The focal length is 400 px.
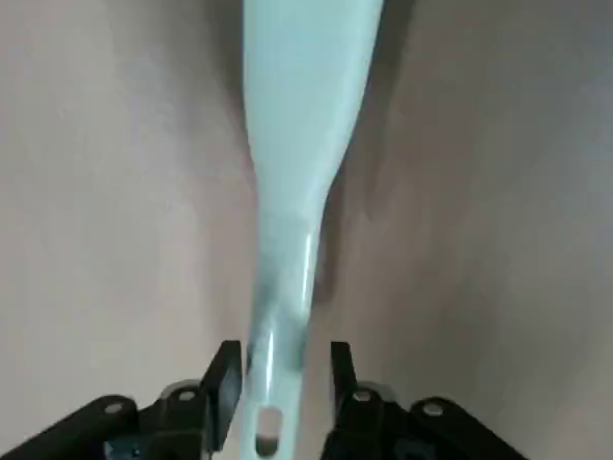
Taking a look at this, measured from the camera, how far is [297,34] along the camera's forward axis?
0.113 meters

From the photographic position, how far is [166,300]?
9.00 inches

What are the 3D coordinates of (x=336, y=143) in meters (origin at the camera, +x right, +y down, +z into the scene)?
(0.010, -0.028, 0.129)

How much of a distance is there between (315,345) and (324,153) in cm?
14.9

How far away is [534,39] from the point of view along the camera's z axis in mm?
154

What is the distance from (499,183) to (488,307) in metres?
0.077

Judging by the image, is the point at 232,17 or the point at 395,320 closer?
the point at 232,17

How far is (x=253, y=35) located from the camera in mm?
116

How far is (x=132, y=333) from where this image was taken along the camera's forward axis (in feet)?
0.799

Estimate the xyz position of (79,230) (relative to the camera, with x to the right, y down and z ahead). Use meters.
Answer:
(-0.117, 0.000, 0.206)

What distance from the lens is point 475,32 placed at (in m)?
0.153

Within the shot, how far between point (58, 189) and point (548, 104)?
22.5 cm

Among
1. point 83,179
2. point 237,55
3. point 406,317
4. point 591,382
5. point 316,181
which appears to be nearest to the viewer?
point 316,181

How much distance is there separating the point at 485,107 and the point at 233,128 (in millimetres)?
107

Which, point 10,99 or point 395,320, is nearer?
point 10,99

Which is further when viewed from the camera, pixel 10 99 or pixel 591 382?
pixel 591 382

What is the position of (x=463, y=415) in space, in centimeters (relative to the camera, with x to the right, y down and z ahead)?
(3.9, 4.6, 9.9)

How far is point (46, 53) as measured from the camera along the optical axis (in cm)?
16.1

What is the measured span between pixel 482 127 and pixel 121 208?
0.172 meters

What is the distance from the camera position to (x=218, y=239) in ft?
0.676

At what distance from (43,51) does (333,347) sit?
0.163 meters

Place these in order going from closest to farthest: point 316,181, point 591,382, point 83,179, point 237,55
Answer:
point 316,181
point 237,55
point 83,179
point 591,382

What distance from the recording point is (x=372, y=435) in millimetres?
85
